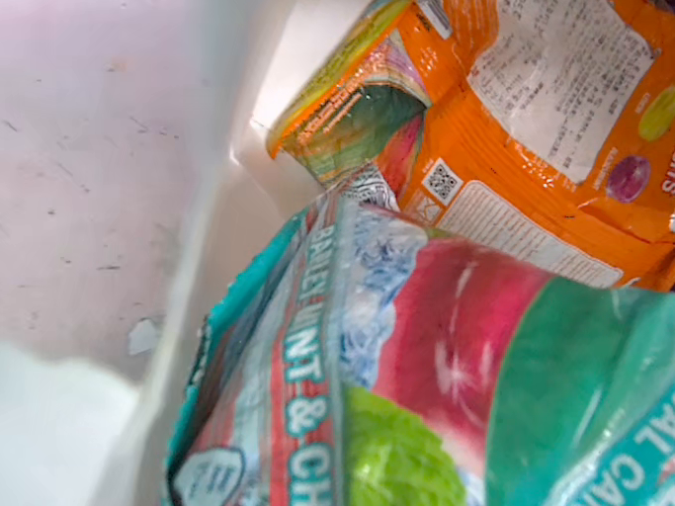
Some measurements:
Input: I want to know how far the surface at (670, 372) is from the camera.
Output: Roughly 8.3 centimeters.
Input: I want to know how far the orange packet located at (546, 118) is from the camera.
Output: Roughly 21.6 centimeters.
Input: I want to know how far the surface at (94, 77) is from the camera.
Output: Roughly 25.4 centimeters.
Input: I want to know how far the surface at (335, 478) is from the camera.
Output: Roughly 8.2 centimeters.
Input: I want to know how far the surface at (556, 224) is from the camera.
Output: Roughly 21.9 centimeters.
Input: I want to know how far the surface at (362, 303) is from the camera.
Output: Roughly 9.8 centimeters.
